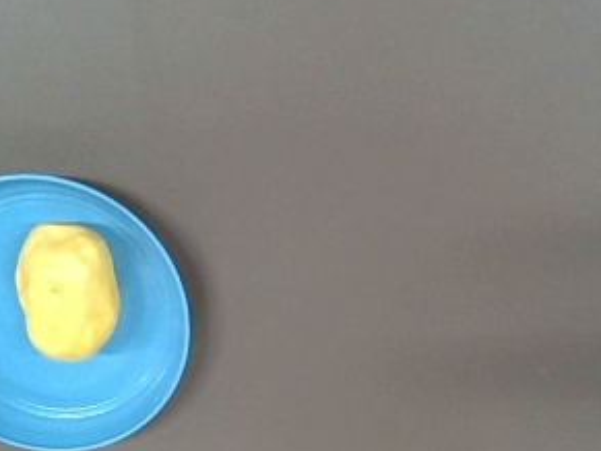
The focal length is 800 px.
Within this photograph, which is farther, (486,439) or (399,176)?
(486,439)

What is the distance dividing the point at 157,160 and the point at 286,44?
112 millimetres

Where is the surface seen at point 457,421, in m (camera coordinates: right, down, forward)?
(0.113, 0.140, 0.562)

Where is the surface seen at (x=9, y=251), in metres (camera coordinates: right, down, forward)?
(-0.198, 0.018, 0.548)

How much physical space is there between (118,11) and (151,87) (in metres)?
0.050

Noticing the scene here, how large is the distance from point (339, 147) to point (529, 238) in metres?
0.141

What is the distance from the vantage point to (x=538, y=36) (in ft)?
1.658

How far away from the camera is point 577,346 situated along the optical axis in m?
0.546

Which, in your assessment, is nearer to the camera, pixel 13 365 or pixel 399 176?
pixel 399 176

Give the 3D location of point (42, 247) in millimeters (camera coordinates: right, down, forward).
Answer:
(-161, 14, 503)

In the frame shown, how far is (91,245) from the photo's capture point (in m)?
0.508

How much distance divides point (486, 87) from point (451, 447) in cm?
25.3

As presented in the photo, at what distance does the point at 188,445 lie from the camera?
576 millimetres

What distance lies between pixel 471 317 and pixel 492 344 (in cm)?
2.5

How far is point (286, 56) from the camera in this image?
1.690ft

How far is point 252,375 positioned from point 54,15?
0.883ft

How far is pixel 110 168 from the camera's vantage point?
1.756 feet

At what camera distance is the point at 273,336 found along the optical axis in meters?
0.555

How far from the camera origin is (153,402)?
1.802ft

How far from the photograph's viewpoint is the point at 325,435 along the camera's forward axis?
56.9cm

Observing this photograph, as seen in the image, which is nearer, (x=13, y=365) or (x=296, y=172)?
(x=296, y=172)
